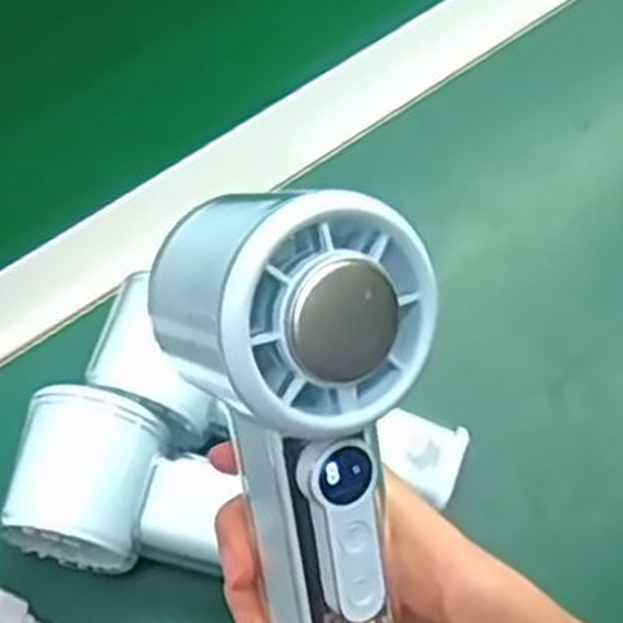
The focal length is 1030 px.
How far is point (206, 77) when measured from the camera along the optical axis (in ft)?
2.166

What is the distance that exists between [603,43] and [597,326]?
0.167 metres

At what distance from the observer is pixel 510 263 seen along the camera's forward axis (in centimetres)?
50.3

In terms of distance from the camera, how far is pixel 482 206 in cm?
52.0

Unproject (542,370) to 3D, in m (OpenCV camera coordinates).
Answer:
(0.104, 0.027, 0.478)

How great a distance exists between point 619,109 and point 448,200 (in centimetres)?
9.8

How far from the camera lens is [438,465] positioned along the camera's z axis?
1.360 ft

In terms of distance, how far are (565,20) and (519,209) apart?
12.1 centimetres

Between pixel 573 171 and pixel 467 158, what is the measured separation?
51 millimetres

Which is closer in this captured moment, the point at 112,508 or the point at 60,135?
the point at 112,508

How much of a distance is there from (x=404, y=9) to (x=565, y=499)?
34.6 cm

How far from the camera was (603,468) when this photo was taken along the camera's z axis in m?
0.458

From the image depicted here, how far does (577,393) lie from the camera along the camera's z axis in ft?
1.547

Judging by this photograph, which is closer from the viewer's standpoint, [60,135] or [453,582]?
[453,582]

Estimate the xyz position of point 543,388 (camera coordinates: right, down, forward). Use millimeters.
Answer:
(104, 35, 474)

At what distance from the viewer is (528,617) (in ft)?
0.899

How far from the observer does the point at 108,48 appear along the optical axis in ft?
2.165

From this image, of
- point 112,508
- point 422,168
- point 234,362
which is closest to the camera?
point 234,362

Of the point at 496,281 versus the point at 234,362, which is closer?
the point at 234,362

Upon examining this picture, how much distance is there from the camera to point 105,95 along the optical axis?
0.662 metres

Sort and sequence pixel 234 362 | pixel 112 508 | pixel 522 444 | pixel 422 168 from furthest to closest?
pixel 422 168 > pixel 522 444 > pixel 112 508 > pixel 234 362

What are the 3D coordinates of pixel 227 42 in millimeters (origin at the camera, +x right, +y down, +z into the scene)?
(-54, -168, 658)

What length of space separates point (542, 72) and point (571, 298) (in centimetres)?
12.6
